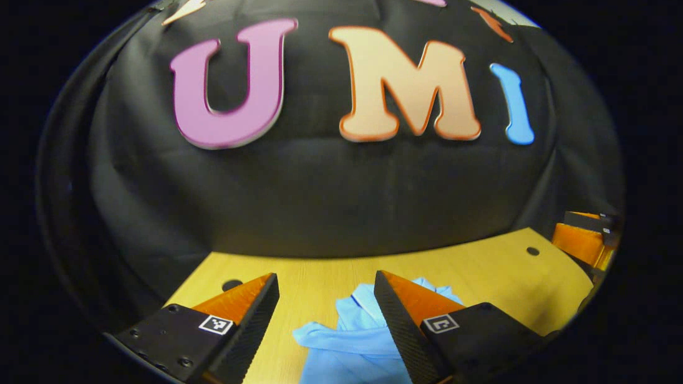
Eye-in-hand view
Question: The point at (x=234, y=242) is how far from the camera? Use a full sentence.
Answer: From the lens, the point at (x=234, y=242) is about 44.2cm away.

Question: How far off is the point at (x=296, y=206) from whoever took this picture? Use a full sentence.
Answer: The distance between the lens and the point at (x=296, y=206) is 40.8cm.

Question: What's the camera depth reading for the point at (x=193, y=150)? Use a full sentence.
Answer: The camera sees the point at (x=193, y=150) at a depth of 33.8cm.

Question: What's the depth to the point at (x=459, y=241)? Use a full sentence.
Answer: Measured from the camera, the point at (x=459, y=241) is 47.7cm away.

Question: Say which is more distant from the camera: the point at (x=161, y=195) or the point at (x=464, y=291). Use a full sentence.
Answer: Between the point at (x=161, y=195) and the point at (x=464, y=291), the object deeper in the scene is the point at (x=161, y=195).

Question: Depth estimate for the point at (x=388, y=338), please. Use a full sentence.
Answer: The image puts the point at (x=388, y=338) at a depth of 22.8cm.

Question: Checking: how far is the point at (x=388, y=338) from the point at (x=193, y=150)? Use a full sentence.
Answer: The point at (x=193, y=150) lies at a distance from the point at (x=388, y=338) of about 55.5cm.

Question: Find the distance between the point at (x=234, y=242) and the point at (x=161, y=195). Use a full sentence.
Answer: The 3D distance between the point at (x=234, y=242) and the point at (x=161, y=195) comes to 25.5cm.

